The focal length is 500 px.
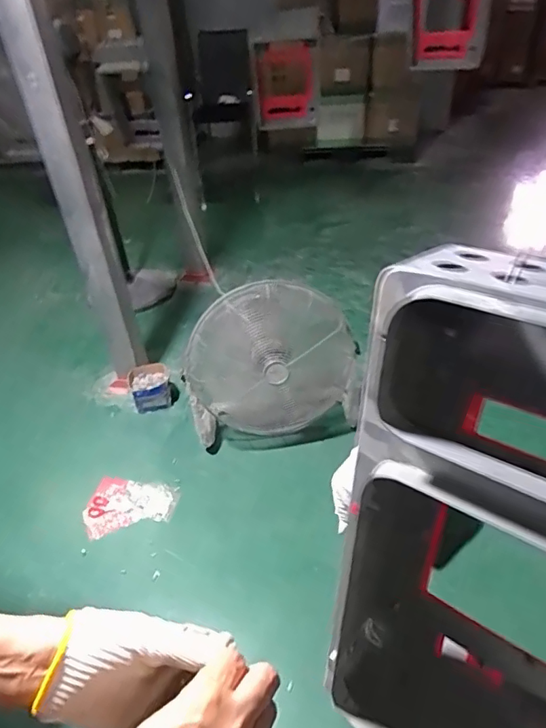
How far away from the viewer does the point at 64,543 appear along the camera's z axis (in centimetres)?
144.5

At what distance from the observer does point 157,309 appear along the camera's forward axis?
7.641ft

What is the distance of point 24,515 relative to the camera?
5.014 ft

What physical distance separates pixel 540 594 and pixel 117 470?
1.264m

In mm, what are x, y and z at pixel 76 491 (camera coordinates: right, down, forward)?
(-631, 408, 1615)

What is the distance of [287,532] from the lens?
4.836 feet

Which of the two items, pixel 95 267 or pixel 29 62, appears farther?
pixel 95 267

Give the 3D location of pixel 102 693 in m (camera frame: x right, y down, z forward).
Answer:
(-0.121, 0.233, 0.355)

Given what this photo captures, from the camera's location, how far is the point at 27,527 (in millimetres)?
1489

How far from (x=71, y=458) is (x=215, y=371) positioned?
602mm

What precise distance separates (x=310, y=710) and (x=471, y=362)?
961 mm

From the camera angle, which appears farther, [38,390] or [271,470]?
[38,390]

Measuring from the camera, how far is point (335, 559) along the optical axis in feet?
4.488

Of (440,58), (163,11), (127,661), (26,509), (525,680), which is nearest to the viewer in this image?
(127,661)

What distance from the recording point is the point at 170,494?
5.232 feet

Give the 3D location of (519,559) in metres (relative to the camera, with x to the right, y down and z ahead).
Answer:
(0.592, 0.469, 1.204)

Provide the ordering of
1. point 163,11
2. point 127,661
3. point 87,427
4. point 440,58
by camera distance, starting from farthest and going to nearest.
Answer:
1. point 440,58
2. point 163,11
3. point 87,427
4. point 127,661

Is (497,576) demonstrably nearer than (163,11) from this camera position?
Yes

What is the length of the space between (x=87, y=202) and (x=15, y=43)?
409 millimetres

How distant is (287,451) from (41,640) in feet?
4.345

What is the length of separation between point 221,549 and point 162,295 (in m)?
1.404

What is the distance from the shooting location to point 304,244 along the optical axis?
2.836 metres

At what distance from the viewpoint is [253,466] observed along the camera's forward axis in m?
1.655
